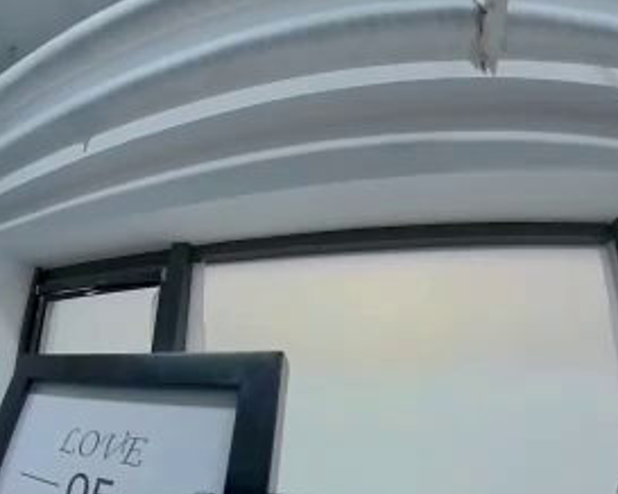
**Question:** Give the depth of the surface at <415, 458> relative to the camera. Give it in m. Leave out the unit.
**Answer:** 0.913

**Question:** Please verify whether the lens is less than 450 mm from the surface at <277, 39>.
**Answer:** no

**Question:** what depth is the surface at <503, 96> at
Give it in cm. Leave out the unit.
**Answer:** 98.5

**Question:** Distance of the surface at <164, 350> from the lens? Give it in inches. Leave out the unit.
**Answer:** 44.1

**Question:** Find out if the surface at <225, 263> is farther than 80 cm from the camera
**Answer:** yes

